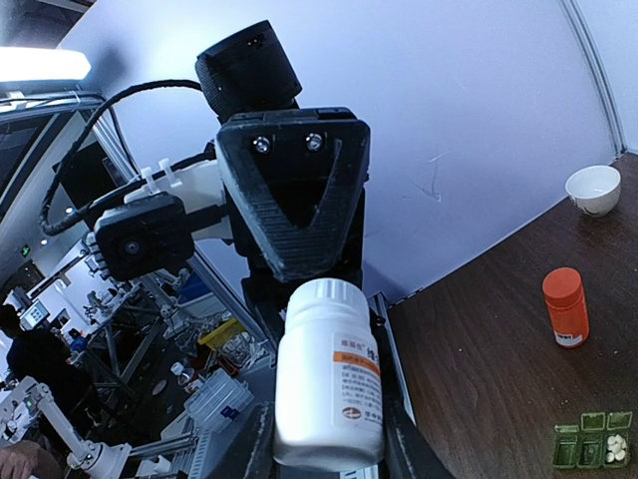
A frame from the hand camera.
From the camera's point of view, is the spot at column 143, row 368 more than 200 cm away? Yes
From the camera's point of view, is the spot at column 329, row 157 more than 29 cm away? No
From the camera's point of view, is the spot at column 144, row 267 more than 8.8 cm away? Yes
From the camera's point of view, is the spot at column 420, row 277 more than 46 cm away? Yes
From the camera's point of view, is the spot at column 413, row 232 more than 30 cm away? Yes
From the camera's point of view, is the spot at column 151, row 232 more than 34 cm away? No
